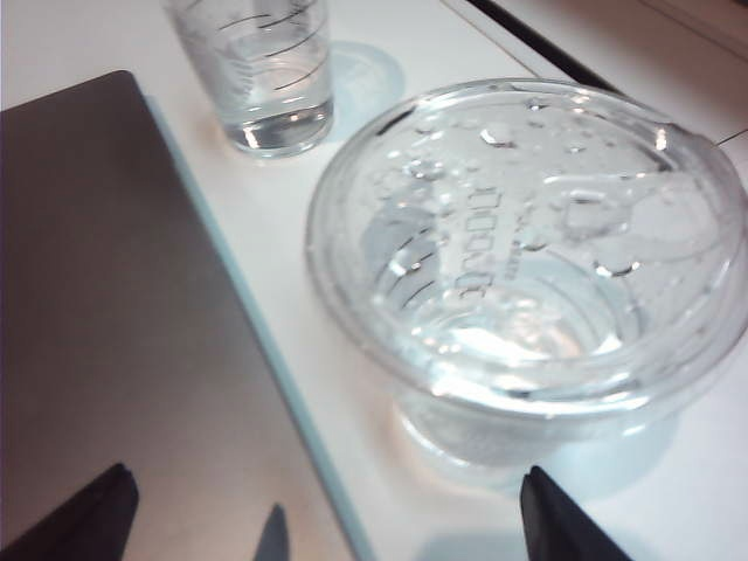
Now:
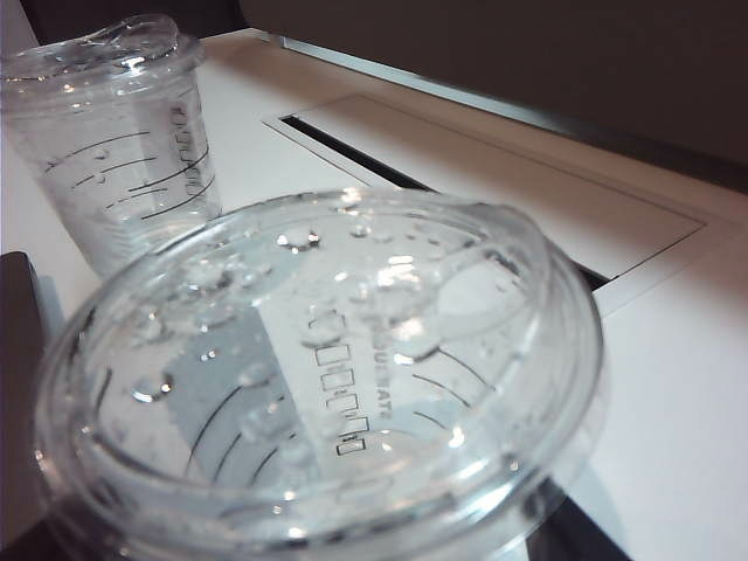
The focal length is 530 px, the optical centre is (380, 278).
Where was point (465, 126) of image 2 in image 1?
out of view
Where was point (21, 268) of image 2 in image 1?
[130, 85]
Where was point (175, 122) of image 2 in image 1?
out of view
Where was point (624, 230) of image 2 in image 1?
[727, 98]
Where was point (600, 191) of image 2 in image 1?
[709, 48]
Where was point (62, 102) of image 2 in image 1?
out of view
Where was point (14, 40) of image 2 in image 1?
out of view
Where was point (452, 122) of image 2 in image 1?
out of view
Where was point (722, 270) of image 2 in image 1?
out of view
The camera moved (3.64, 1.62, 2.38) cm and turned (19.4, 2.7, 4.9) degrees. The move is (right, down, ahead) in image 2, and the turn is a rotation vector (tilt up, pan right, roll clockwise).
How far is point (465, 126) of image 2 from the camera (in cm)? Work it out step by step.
In image 1: out of view, so can't triangulate
Depth ≈ 45.4 cm
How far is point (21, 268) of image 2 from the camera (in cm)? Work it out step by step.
In image 1: (130, 85)
Lens distortion: small
Corrected for the turn = (130, 85) rotated by (-19.4, -2.7, -4.9) degrees = (106, 292)
Disparity in x = 106 - 21 = 85 px
Pixels from centre = 106 - 380 = -274 px
Depth = (focal length · move right - pixels from centre · move ahead) / disparity = (530 · 3.64 - (-274) · 2.38) / 85 = (1929.2 - (-652.12)) / 85 = 2581.32 / 85 = 30.4 cm
